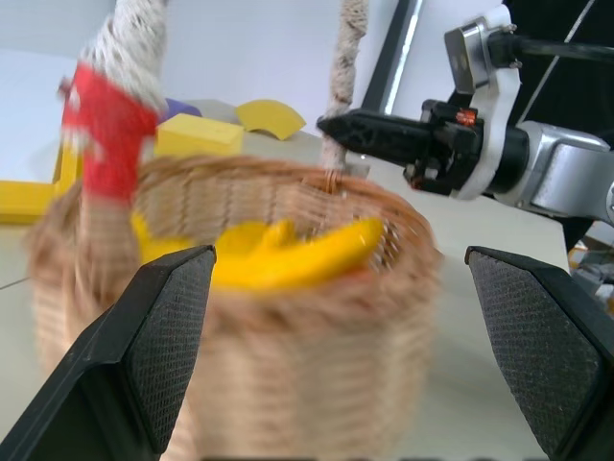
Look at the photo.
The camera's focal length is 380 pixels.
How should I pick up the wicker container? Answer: Grip it by its upright handle and lift slowly, keeping it level so nothing tips out.
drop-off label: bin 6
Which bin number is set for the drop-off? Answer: The drop-off is set to bin 6.
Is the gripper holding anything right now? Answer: No, there's nothing held between the fingers.
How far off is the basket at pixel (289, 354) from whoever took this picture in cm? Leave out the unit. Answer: 12.6
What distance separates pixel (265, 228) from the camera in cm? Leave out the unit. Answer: 27.7
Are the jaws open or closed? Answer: Open, fingers wide apart.
